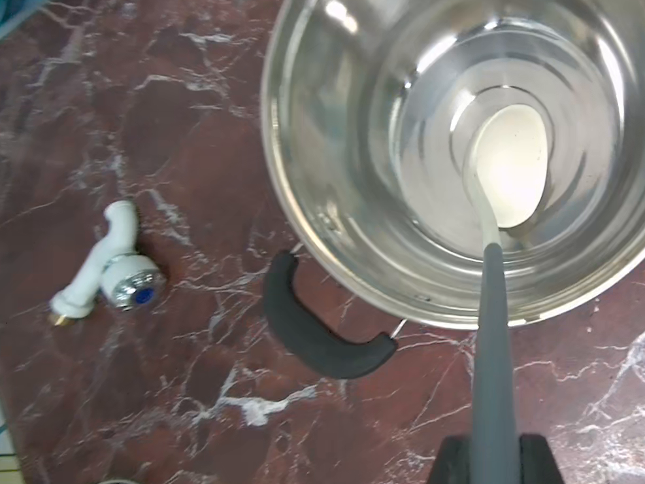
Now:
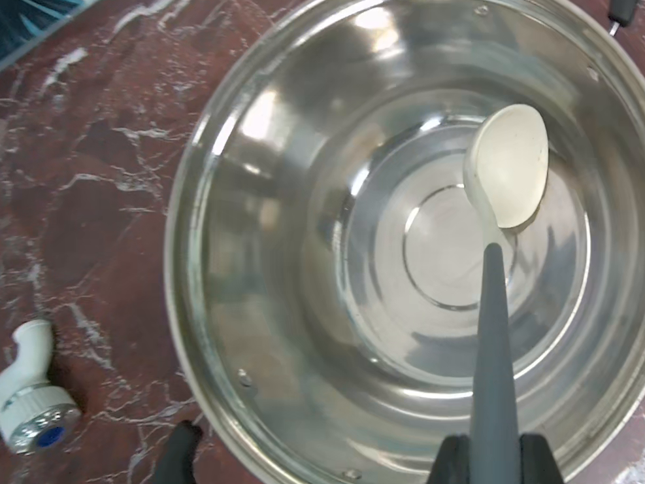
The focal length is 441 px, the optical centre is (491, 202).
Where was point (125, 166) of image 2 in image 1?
[194, 68]
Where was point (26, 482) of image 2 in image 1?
[121, 338]
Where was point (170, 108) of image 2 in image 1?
[232, 15]
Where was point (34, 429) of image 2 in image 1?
[132, 287]
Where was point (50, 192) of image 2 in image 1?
[126, 91]
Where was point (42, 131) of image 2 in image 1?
[115, 37]
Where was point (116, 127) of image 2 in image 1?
[183, 33]
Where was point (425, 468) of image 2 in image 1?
[481, 299]
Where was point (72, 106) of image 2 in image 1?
[141, 14]
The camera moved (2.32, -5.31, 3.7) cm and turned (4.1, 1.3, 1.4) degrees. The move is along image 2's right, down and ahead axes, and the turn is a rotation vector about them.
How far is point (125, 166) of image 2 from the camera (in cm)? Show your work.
In image 1: (194, 68)
Lens distortion: small, but non-square pixels can throw off triangulation
Estimated depth: about 38.1 cm
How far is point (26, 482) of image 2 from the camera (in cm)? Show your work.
In image 1: (121, 338)
Lens distortion: small, but non-square pixels can throw off triangulation
Estimated depth: about 33.8 cm
